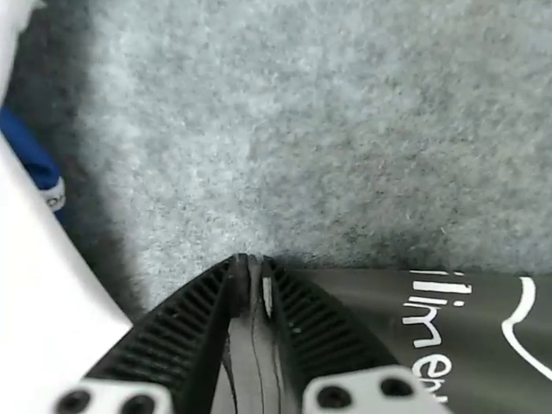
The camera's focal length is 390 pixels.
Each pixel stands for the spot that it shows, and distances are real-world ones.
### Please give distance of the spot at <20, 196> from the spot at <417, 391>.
0.105 m

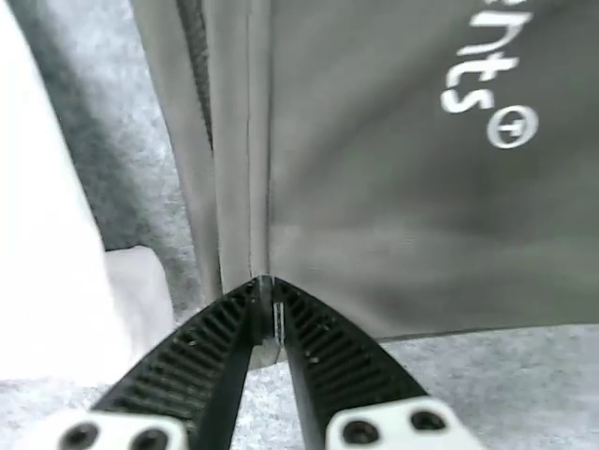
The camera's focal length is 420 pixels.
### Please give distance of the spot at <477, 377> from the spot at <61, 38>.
0.208 m

